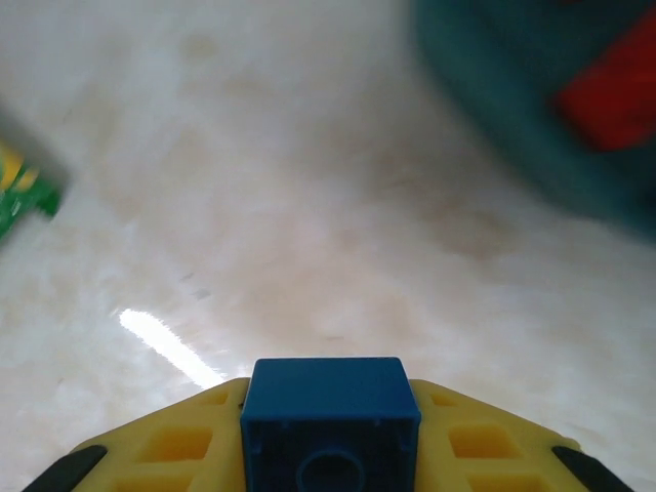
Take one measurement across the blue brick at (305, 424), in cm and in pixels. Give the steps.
Real span ≈ 3.0 cm
Opposite edges: (241, 424), (418, 424)
Apparent span = 418 - 241 = 177 px
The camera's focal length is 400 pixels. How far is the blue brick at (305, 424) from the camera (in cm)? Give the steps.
Depth = focal length * real span / apparent span = 400 * 3.0 / 177 = 6.8 cm
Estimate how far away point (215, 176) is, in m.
0.182
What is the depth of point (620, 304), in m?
0.188
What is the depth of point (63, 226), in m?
0.184
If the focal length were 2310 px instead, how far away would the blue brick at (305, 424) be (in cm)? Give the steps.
Depth = focal length * real span / apparent span = 2310 * 3.0 / 177 = 39.2 cm
